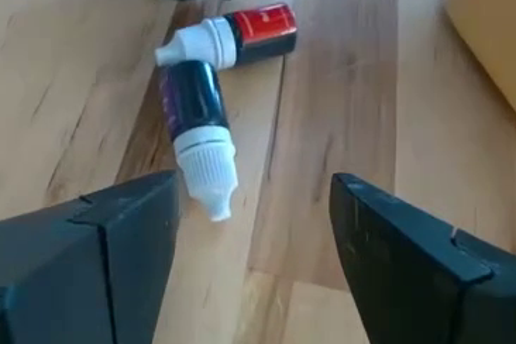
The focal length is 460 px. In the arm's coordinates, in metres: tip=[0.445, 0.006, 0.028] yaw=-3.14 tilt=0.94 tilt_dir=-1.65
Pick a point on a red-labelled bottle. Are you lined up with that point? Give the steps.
Red-labelled bottle: pixel (247, 35)
Where the gripper would land, going straight down: (240, 233)
Error right in the picture ≈ 0.001 m
Error up in the picture ≈ 0.061 m
Picture right, in the arm's axes = (cos(yaw), sin(yaw)) = (cos(-3.14), sin(-3.14)) = (-1.000, -0.002)
Picture up, in the arm's axes = (-sin(yaw), cos(yaw)) = (0.002, -1.000)
Move = error right × picture right + error up × picture up = 0.001 × (-1.000, -0.002) + 0.061 × (0.002, -1.000) = (-0.001, -0.061) m
New position = tip + move = (0.445, 0.006) + (-0.001, -0.061) = (0.444, -0.055) m
Distance to move = √((-0.001)² + (-0.061)²) = 0.061 m
Lined up (within 0.02 m)? 0.061 ≥ 0.02, so no
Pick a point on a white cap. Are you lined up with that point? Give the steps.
White cap: pixel (203, 145)
Where the gripper would land, going straight down: (240, 233)
Error right in the picture ≈ -0.012 m
Error up in the picture ≈ 0.019 m
Picture right, in the arm's axes = (cos(yaw), sin(yaw)) = (cos(-3.14), sin(-3.14)) = (-1.000, -0.002)
Picture up, in the arm's axes = (-sin(yaw), cos(yaw)) = (0.002, -1.000)
Move = error right × picture right + error up × picture up = -0.012 × (-1.000, -0.002) + 0.019 × (0.002, -1.000) = (0.012, -0.019) m
New position = tip + move = (0.445, 0.006) + (0.012, -0.019) = (0.457, -0.013) m
Distance to move = √(0.012² + (-0.019)²) = 0.022 m
Lined up (within 0.02 m)? 0.022 ≥ 0.02, so no
